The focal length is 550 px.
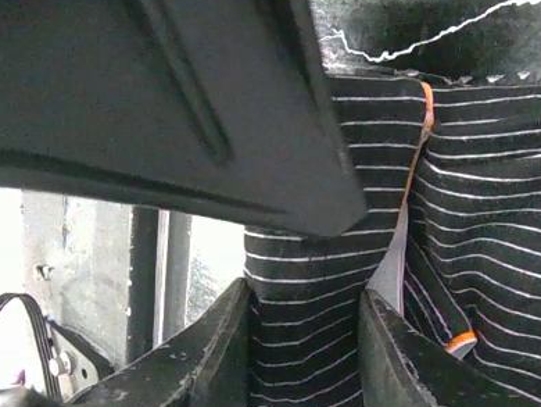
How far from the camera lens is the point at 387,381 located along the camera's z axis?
0.309ft

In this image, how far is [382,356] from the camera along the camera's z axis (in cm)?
10.0

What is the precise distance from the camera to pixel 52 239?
0.32 metres

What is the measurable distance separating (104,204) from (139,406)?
21.7cm

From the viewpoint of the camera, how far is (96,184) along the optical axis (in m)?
0.09

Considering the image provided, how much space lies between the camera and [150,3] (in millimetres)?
81

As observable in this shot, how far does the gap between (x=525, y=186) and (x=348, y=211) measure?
0.05 metres

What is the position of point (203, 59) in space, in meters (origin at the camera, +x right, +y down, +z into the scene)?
(-0.011, -0.023, 0.091)

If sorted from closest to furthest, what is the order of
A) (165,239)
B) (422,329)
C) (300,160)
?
(300,160)
(422,329)
(165,239)

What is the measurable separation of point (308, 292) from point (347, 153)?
1.50 inches

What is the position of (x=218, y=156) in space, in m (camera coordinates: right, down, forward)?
(-0.009, -0.008, 0.098)

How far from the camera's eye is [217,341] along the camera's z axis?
0.10m

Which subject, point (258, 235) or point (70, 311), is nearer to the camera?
point (258, 235)

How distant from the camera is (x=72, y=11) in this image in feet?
0.26

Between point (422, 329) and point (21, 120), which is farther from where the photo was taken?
point (422, 329)

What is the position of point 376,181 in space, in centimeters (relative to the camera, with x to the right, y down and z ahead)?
(2.7, -0.6, 13.6)

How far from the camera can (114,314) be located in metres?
0.28

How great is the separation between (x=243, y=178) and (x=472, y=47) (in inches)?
3.00

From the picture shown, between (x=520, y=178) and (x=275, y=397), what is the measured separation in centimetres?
8.3

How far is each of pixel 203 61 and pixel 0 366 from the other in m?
0.40

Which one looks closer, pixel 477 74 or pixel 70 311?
pixel 477 74

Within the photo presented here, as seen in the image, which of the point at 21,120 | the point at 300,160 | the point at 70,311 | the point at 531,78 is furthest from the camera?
the point at 70,311

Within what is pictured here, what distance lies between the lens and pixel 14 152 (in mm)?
82
